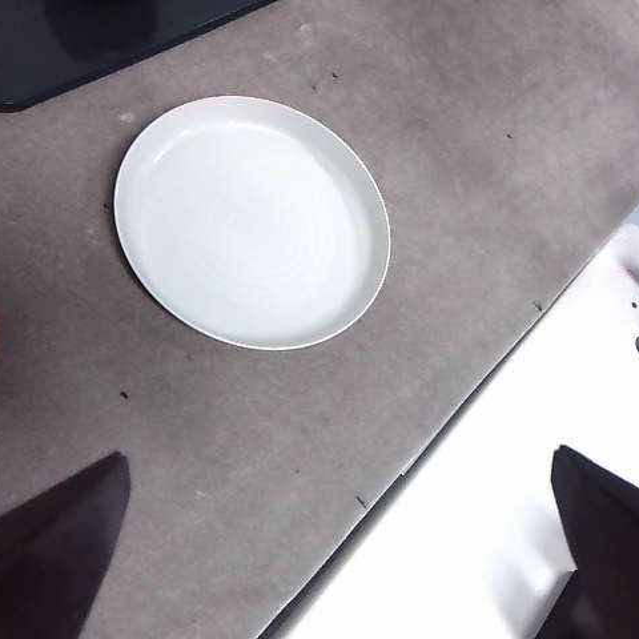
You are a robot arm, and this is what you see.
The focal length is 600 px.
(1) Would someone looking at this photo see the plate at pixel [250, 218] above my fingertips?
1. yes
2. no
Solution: 1
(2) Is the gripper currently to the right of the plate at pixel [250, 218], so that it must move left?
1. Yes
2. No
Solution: 1
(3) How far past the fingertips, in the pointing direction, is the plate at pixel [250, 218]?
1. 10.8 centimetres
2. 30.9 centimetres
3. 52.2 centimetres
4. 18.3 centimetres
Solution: 2
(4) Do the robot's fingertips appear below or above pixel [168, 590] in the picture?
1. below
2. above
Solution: 2
